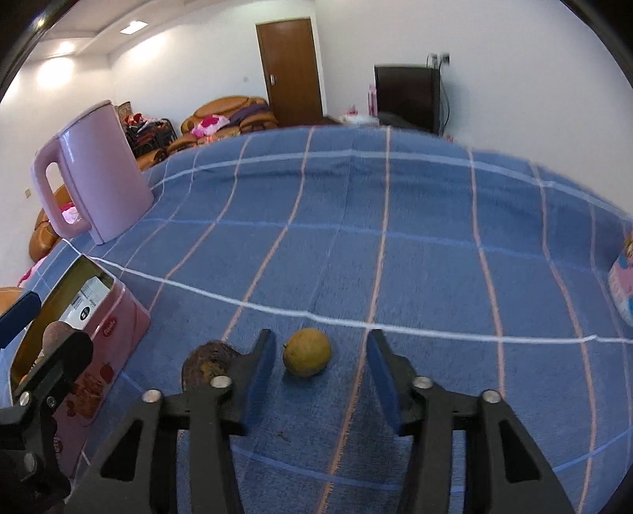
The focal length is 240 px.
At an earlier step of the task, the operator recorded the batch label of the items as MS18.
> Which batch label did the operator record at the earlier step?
MS18
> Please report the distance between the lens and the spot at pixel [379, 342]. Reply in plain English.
Its depth is about 102 millimeters.
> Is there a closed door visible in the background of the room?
Yes, there is.
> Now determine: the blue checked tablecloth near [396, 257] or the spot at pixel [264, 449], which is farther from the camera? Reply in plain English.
That's the blue checked tablecloth near [396, 257].
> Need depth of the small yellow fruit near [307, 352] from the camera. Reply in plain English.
I'd estimate 118 millimeters.
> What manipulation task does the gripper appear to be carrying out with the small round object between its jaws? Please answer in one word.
Grasping
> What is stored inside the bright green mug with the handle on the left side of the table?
The mug with the handle is pale pink or lilac rather than bright green, and its contents cannot be seen.
